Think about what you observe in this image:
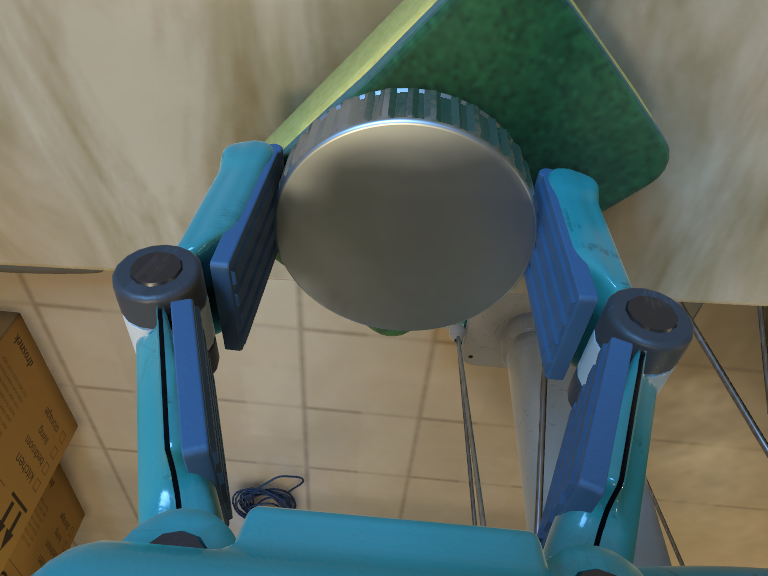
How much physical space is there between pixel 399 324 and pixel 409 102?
5.8 cm

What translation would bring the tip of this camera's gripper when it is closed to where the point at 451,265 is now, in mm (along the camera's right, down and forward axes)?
(11, 9, 3)

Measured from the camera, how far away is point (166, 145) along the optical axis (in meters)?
0.175

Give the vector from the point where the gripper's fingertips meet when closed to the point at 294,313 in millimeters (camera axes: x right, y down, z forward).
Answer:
(-203, 71, 1156)

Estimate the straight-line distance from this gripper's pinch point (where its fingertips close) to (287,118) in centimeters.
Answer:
5.3

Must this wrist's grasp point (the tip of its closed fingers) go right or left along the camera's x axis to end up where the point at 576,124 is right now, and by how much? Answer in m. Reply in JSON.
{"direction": "right", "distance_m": 0.038}

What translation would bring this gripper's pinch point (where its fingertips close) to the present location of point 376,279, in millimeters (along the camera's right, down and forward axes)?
(-7, 12, 7)

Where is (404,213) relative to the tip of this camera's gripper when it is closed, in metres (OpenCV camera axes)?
(0.000, -0.002, -0.006)

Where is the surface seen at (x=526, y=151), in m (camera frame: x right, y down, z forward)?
(0.033, -0.031, 0.134)

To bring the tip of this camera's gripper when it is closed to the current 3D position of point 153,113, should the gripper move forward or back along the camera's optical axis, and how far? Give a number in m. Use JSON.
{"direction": "forward", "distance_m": 0.032}

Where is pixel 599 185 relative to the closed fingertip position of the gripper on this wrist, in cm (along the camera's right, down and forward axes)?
(4.6, -1.0, 0.3)

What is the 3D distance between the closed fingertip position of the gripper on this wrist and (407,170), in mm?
17

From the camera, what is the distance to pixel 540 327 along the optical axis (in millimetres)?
124

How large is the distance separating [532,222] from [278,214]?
5.7cm

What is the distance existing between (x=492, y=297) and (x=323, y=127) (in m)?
0.058

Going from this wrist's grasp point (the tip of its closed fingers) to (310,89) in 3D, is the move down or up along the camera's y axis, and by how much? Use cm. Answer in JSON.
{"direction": "up", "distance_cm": 4.0}

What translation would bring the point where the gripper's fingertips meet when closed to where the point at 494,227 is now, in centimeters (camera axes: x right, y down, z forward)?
(2.0, 0.1, -0.5)

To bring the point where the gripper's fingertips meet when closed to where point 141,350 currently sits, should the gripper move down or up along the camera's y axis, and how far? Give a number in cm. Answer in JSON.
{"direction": "down", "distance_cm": 2.5}

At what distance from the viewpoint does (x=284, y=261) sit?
141 millimetres

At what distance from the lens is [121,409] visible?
159.4 cm
